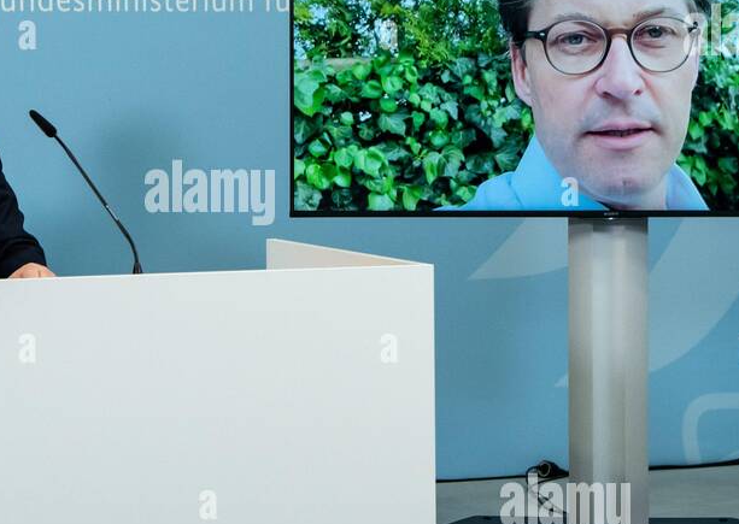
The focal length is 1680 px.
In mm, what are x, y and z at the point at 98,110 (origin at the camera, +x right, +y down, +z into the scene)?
(-803, -451, 4947)

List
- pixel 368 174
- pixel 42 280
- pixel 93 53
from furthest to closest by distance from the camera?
pixel 93 53 → pixel 368 174 → pixel 42 280

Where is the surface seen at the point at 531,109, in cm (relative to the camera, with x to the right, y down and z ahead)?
(38, -36, 402)

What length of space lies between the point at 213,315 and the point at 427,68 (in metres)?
1.53

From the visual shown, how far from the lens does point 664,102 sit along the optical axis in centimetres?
400

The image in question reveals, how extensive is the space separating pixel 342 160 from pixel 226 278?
1.41m

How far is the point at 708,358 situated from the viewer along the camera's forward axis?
221 inches

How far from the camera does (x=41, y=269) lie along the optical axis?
2995mm

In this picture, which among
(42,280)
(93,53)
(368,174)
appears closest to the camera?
(42,280)

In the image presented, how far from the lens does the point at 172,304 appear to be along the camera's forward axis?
8.57ft

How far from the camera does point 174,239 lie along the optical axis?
5068 mm

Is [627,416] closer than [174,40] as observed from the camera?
Yes

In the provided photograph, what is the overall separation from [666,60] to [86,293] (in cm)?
187

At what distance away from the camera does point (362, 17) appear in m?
4.00

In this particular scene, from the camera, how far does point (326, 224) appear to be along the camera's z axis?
517cm

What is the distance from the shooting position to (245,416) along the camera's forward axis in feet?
8.73

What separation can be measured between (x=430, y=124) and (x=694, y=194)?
2.10 ft

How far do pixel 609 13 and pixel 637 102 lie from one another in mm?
217

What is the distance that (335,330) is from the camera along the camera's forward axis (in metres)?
2.72

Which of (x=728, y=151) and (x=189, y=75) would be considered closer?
(x=728, y=151)

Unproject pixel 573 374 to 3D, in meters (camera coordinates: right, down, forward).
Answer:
(0.50, 0.28, 4.24)

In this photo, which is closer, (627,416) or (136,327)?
(136,327)

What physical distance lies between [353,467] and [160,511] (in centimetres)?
33
